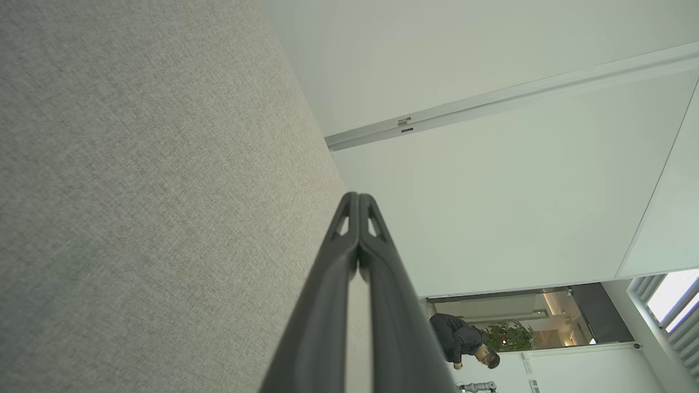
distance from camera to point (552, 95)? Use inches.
24.9 inches or so.
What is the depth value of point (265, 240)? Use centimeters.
Around 21.6 centimeters.
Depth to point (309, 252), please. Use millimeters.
280 millimeters.
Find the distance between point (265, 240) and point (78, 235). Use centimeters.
approx 11.9 centimeters
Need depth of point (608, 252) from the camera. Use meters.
Its depth is about 0.955 meters.
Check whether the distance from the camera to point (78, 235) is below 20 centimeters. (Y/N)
Y
